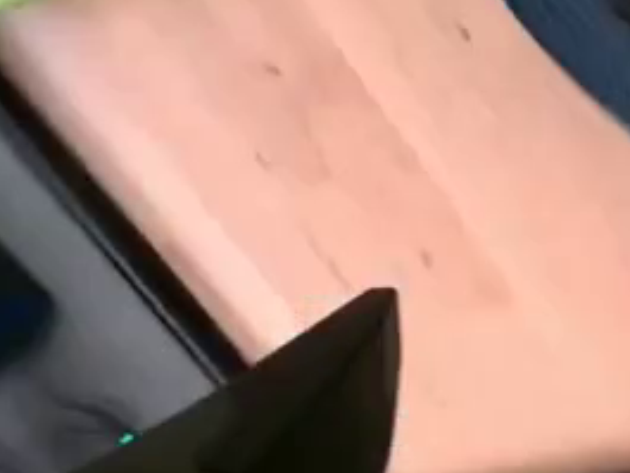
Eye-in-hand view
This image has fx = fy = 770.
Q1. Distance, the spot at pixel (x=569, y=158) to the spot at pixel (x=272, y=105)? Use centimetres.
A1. That's roughly 14.7 cm.

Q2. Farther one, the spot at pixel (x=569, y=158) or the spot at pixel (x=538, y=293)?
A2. That would be the spot at pixel (x=538, y=293).

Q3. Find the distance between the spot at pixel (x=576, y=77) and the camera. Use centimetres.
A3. Roughly 27.2 cm.

